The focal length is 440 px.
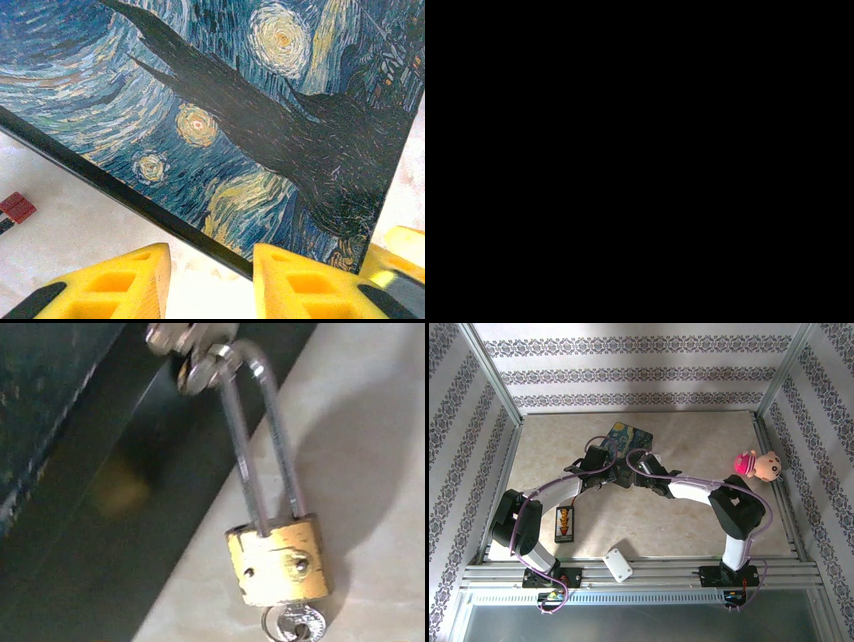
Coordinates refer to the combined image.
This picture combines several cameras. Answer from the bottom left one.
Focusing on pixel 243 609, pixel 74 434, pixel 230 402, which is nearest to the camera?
pixel 74 434

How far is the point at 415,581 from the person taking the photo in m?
0.135

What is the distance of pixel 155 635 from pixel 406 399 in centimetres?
12.4

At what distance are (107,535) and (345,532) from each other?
0.079 metres

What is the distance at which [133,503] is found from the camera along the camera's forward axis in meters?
0.119

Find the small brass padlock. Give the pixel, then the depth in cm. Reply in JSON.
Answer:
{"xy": [278, 562], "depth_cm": 13.3}

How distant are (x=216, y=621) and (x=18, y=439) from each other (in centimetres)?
9.4

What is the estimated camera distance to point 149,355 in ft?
0.318

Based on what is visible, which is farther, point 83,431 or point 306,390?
point 306,390

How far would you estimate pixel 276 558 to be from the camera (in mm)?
134

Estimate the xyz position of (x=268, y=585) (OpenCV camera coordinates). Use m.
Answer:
(0.018, 0.033, 0.136)

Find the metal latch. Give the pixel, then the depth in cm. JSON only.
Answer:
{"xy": [189, 323], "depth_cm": 9.9}

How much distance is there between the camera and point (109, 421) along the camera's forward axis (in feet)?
0.316

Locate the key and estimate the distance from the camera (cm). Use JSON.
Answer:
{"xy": [294, 624], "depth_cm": 14.3}

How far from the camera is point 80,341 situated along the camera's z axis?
0.297 ft

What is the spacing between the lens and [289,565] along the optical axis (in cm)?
13.2

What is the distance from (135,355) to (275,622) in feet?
0.320

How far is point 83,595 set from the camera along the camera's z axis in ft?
0.389

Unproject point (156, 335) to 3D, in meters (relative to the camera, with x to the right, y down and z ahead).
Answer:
(-0.011, -0.030, 0.093)

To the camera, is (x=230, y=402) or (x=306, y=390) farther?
(x=306, y=390)
